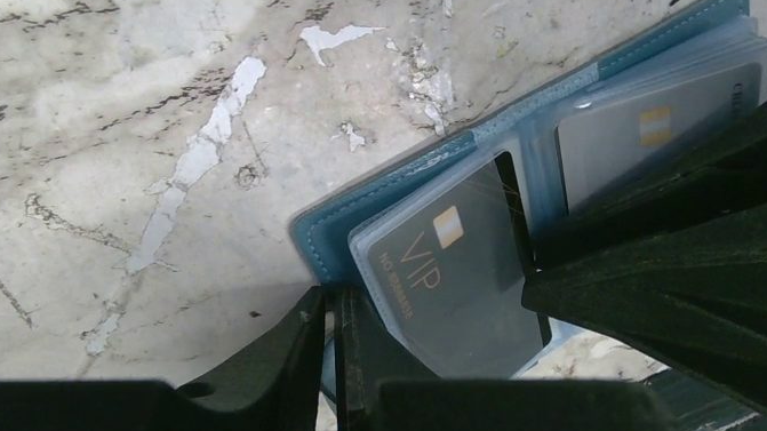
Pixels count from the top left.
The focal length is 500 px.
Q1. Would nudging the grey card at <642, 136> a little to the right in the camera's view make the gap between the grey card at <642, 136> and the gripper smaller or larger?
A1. larger

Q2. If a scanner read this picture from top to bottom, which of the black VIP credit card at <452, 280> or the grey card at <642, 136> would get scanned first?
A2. the grey card

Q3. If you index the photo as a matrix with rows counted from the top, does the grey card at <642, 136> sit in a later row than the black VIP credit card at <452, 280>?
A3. no

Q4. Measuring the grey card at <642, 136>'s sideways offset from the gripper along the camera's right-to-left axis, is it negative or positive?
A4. negative

